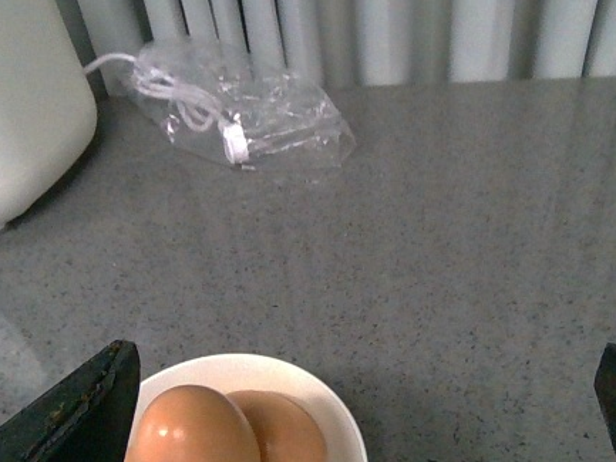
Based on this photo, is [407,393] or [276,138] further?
[276,138]

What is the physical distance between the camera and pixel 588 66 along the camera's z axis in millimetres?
557

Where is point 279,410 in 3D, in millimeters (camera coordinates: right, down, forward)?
(-12, 76, 238)

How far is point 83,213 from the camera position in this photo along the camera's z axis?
0.45 m

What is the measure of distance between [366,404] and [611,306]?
0.501ft

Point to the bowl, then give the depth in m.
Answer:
(347, 452), 0.222 m

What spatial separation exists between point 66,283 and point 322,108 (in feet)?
0.78

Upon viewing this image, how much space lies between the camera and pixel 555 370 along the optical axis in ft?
0.94

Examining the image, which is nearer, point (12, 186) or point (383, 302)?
point (383, 302)

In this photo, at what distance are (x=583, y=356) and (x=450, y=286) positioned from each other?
0.273 feet

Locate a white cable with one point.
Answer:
[235, 144]

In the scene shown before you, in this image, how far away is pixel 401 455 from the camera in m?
0.26

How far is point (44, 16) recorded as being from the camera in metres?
0.43

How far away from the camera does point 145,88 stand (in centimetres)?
55.7

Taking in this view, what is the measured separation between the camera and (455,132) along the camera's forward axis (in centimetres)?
49.3

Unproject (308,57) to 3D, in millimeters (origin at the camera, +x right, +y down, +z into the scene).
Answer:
(0, -173, 566)

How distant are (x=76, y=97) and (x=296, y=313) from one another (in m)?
0.28

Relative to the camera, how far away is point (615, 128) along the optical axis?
469 mm

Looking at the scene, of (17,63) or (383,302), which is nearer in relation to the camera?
(383,302)
